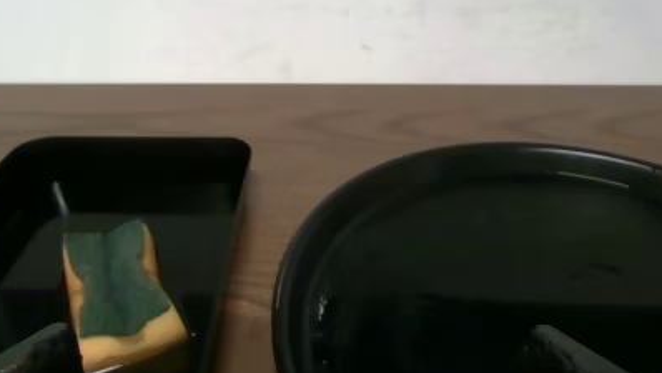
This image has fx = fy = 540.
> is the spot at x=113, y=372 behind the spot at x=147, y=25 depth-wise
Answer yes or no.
no
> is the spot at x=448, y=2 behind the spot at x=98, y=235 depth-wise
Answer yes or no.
yes
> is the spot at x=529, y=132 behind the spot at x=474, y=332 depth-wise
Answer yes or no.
yes
